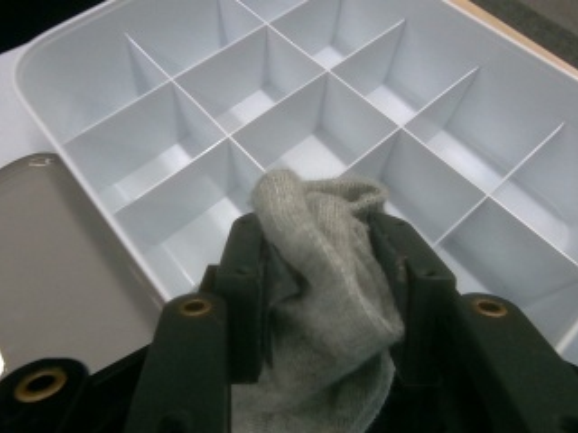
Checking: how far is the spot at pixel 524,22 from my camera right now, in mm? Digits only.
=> 1291
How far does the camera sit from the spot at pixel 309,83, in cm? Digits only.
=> 24.9
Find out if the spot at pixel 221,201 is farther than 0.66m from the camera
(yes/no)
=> No.
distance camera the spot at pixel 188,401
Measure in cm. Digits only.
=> 4.8
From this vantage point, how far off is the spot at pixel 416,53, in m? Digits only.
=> 0.283
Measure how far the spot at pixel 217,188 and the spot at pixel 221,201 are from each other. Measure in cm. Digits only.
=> 1.5
